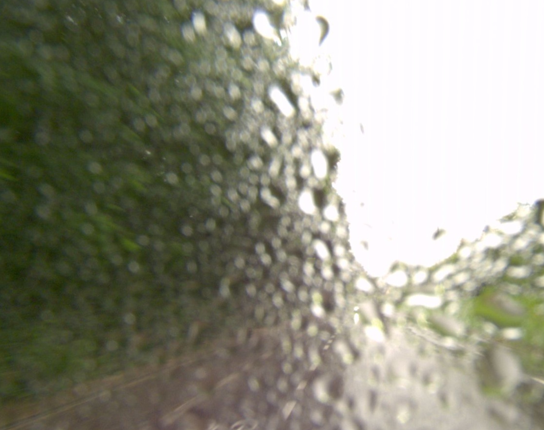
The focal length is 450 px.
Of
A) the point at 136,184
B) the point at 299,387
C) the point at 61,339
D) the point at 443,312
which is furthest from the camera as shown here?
the point at 443,312

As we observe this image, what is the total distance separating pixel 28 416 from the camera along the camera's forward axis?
6.11m

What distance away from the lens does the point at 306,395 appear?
7320mm

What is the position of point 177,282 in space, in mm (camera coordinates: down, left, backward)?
(1834, 2403, -12069)

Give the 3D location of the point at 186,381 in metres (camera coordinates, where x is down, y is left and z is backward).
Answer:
(3.17, 1.59, -8.30)

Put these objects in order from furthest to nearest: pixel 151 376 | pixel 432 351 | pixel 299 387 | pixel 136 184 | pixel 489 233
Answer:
1. pixel 489 233
2. pixel 432 351
3. pixel 151 376
4. pixel 299 387
5. pixel 136 184

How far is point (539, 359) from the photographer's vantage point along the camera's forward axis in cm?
1003

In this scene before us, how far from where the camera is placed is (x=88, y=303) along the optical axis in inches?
303

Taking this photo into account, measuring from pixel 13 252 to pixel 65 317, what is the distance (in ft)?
4.18

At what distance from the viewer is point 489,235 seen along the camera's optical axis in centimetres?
2615

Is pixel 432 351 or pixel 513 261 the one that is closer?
pixel 432 351

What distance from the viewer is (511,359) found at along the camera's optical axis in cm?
1258

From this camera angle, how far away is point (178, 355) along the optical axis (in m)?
11.7

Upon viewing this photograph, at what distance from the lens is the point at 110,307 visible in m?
8.26

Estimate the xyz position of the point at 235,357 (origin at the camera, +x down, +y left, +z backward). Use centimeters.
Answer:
(378, 93, -1148)

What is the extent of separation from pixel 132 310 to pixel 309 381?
151 inches

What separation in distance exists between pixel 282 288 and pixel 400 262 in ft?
160

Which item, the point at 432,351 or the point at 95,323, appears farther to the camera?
the point at 432,351

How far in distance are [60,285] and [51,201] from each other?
168 centimetres

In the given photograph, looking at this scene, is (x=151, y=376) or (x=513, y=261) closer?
(x=151, y=376)

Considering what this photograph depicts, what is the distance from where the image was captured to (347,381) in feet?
27.2

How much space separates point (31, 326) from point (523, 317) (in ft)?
49.2

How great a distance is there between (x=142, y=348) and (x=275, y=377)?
9.12 ft
